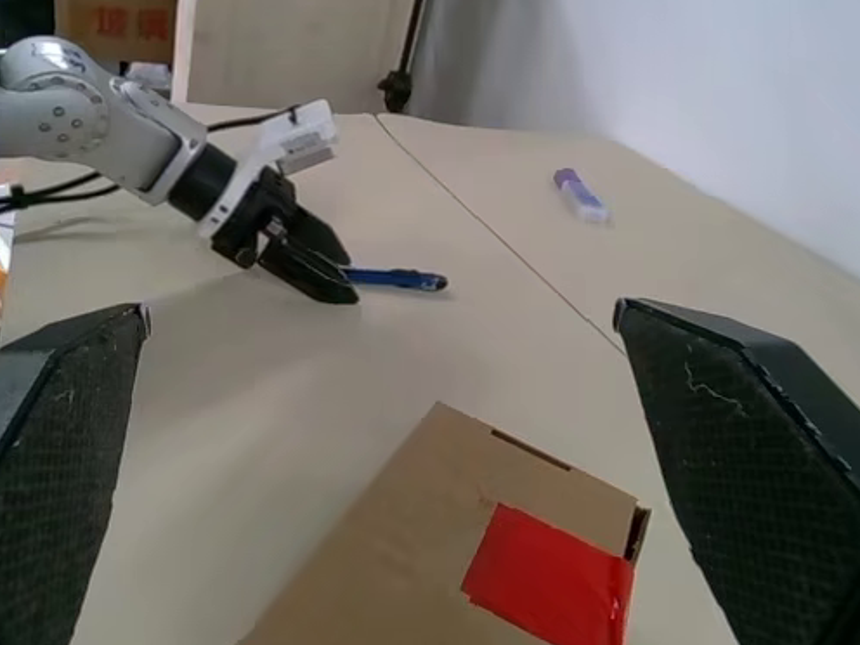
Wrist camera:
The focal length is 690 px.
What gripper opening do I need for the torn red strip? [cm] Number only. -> 4.9
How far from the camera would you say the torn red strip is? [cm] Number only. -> 21.9
